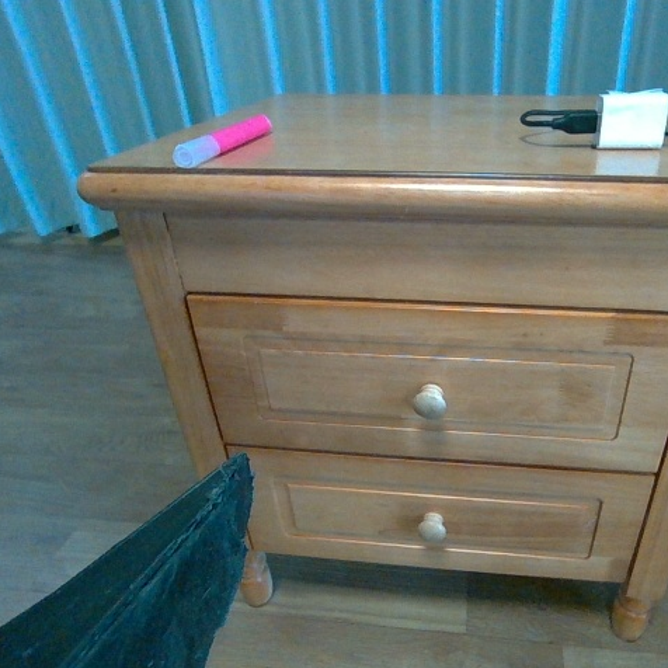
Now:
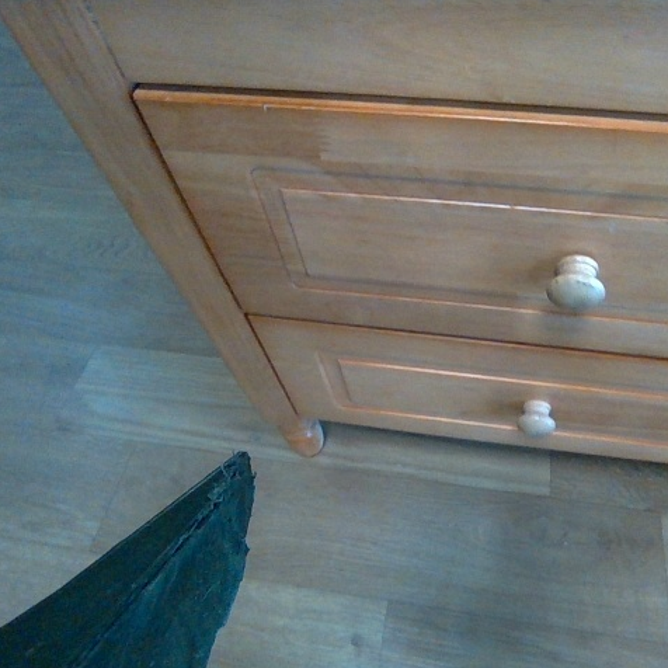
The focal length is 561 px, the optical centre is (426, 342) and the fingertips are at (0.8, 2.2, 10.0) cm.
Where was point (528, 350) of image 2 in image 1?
[415, 463]
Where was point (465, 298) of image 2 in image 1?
[369, 421]
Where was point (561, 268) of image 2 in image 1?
[420, 391]
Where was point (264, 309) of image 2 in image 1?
[238, 439]
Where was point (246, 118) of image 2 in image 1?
[245, 308]
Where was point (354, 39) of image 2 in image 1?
[302, 270]
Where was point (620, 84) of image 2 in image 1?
[428, 288]
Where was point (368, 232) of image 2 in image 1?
[308, 375]
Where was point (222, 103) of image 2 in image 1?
[233, 300]
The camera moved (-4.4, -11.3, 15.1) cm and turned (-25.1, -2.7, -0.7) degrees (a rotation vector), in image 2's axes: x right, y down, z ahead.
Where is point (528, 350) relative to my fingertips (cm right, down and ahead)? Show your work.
In image 1: (415, 463)
Lens distortion: small
Corrected for the turn = (415, 463) rotated by (25.1, 2.7, 0.7) degrees = (442, 213)
Parallax in y = 213 - 350 = -137 px
Pixels from centre = 213 - 342 = -129 px
Depth = (focal length * move down - pixels from centre * move ahead) / parallax = (561 * (-11.3) - (-129) * 15.1) / (-137) = (-6339.3 - (-1947.9)) / (-137) = -4391.4 / (-137) = 32.1 cm
Right of the camera = (x - centre x) * depth / focal length = (528 - 426) * 32.1 / 561 = 5.8 cm
Down from the camera = (y - centre y) * depth / focal length = (350 - 342) * 32.1 / 561 = 0.5 cm
Offset = (right, down, depth) - fingertips = (5.8, 0.5, 32.1) - (0.8, 2.2, 10.0) = (5.0, -1.7, 22.1) cm
Between the fingers? no
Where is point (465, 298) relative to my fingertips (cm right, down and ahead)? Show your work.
In image 1: (369, 421)
Lens distortion: small
Corrected for the turn = (369, 421) rotated by (25.1, 2.7, 0.7) degrees = (395, 169)
Parallax in y = 169 - 298 = -129 px
Pixels from centre = 169 - 342 = -173 px
Depth = (focal length * move down - pixels from centre * move ahead) / parallax = (561 * (-11.3) - (-173) * 15.1) / (-129) = (-6339.3 - (-2612.3)) / (-129) = -3727 / (-129) = 28.9 cm
Right of the camera = (x - centre x) * depth / focal length = (465 - 426) * 28.9 / 561 = 2.0 cm
Down from the camera = (y - centre y) * depth / focal length = (298 - 342) * 28.9 / 561 = -2.3 cm
Offset = (right, down, depth) - fingertips = (2.0, -2.3, 28.9) - (0.8, 2.2, 10.0) = (1.2, -4.5, 18.9) cm
Between the fingers? no
